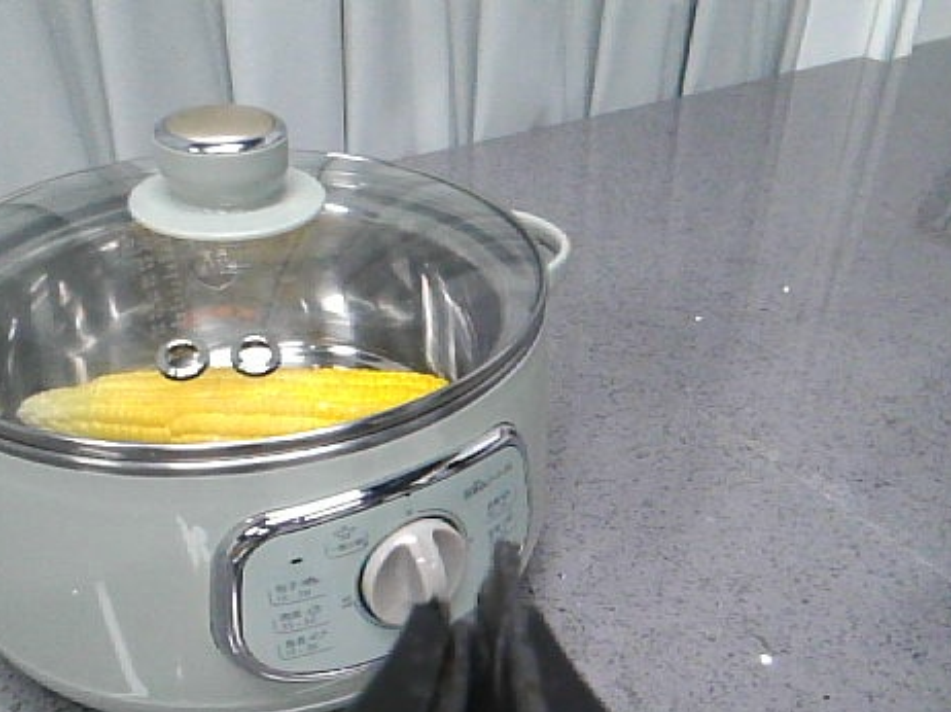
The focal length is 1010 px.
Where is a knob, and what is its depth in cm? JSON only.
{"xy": [416, 564], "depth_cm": 32.5}
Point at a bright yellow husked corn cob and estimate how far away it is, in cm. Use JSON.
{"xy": [128, 406], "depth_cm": 40.1}
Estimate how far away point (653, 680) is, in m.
0.402
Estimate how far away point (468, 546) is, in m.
0.342
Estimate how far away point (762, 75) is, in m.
1.094
